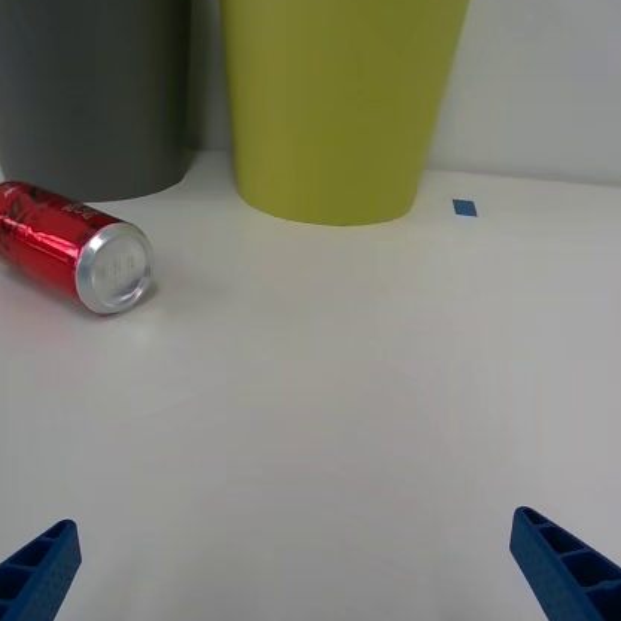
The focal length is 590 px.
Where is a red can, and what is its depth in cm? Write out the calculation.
Location: (100, 262)
Edge pixels: (45, 284), (84, 206)
Size in pixels = sqrt((84 - 45)^2 + (284 - 206)^2) = 87 px
Actual size: about 4.9 cm
Depth = focal length * actual size / size in pixels = 590 * 4.9 / 87 = 33.2 cm
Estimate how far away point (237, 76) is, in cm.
42.4
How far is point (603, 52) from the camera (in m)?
0.53
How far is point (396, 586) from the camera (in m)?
0.20
